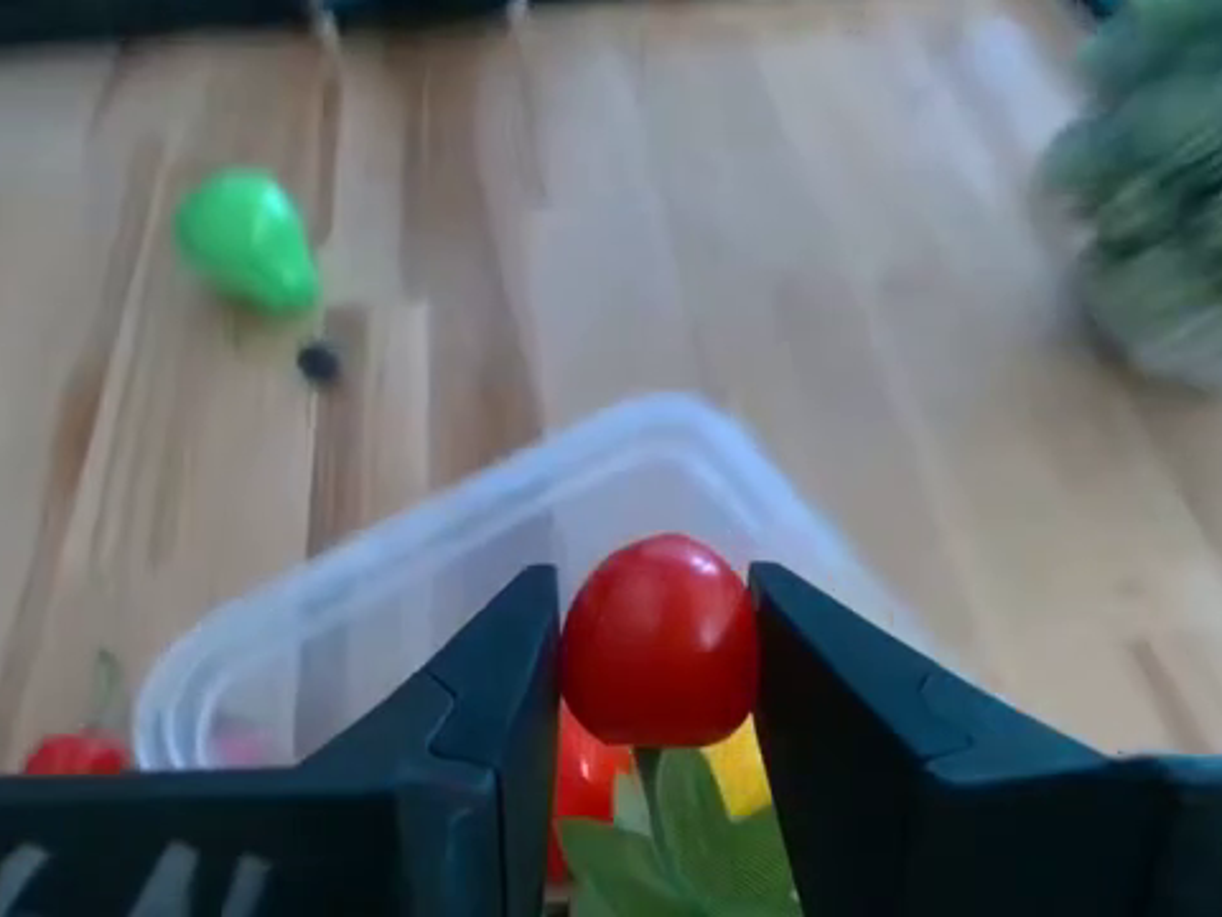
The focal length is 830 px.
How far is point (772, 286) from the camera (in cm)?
35.3
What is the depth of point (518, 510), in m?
0.29
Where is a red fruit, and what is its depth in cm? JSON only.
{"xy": [72, 752], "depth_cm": 23.5}
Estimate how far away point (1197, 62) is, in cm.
24.0
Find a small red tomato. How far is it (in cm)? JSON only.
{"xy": [660, 645], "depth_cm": 9.4}
